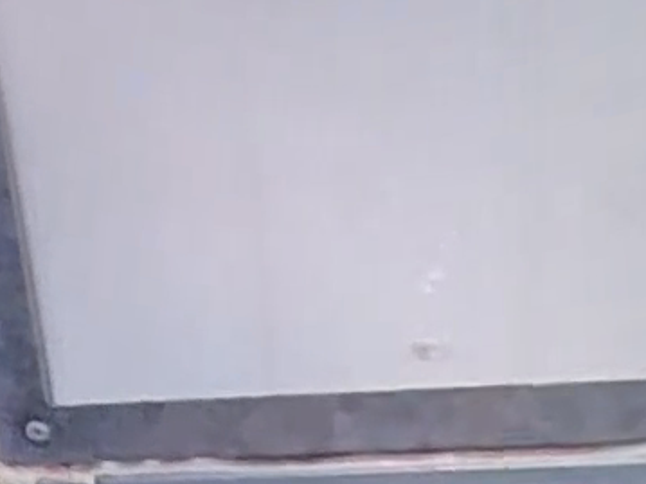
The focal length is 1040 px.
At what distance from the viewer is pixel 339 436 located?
408 millimetres

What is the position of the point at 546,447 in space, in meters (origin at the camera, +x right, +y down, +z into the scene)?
(0.085, 0.079, 0.408)

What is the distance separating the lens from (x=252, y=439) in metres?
0.41

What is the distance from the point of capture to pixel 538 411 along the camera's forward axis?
15.89 inches

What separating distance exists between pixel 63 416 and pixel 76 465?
23mm

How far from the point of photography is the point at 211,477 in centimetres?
41.4

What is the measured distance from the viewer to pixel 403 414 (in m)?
0.41

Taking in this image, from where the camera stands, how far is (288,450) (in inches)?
16.14

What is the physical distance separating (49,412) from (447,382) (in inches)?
6.15

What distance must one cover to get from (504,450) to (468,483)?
0.02 meters

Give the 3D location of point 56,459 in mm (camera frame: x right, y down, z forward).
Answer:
(-108, 89, 411)

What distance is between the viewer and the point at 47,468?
0.41 metres

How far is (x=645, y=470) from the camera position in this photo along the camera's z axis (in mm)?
411

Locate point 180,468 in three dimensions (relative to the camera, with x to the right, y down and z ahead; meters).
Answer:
(-0.057, 0.091, 0.413)

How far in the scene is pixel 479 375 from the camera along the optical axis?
406 mm
